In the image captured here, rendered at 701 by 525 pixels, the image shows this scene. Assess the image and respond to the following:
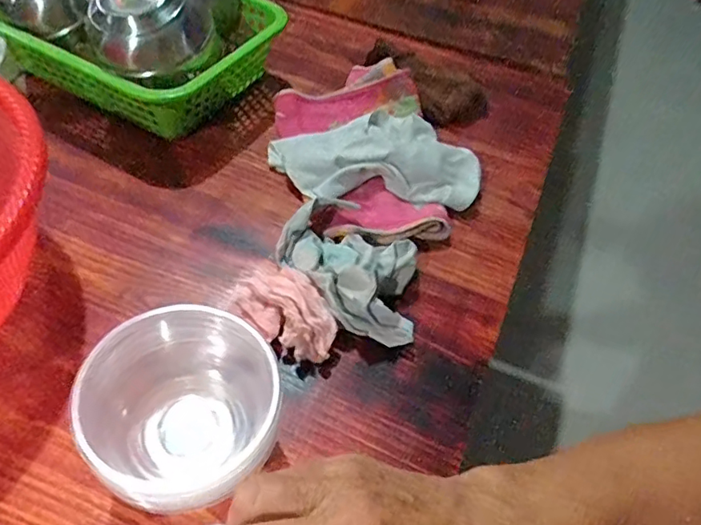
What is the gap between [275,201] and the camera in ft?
1.806

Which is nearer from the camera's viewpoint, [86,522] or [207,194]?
[86,522]

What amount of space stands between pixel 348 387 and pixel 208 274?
0.162 metres

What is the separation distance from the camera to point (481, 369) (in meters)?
0.456

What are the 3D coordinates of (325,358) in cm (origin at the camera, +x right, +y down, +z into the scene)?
(-1.9, 7.5, 43.4)

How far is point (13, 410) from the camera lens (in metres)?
0.402

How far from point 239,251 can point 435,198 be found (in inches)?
7.84

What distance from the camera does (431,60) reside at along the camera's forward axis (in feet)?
2.504

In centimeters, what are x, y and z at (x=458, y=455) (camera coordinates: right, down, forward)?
(8.0, 14.2, 40.9)

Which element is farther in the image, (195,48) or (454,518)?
(195,48)

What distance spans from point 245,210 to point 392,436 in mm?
257

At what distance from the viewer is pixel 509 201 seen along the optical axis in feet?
1.887

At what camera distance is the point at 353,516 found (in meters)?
0.208

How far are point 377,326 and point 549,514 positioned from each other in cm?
22.3

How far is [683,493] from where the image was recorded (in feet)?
0.892

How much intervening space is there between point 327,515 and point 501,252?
0.374 m

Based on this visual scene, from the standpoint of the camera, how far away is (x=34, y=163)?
0.391 m

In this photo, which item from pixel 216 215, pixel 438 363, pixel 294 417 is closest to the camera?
pixel 294 417

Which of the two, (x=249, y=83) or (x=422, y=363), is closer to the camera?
(x=422, y=363)

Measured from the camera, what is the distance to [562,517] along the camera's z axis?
0.244m

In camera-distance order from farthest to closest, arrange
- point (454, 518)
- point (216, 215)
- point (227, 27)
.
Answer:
point (227, 27), point (216, 215), point (454, 518)

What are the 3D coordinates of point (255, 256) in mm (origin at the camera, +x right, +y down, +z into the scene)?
(-87, -5, 510)

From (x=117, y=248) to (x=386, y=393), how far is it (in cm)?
27.1
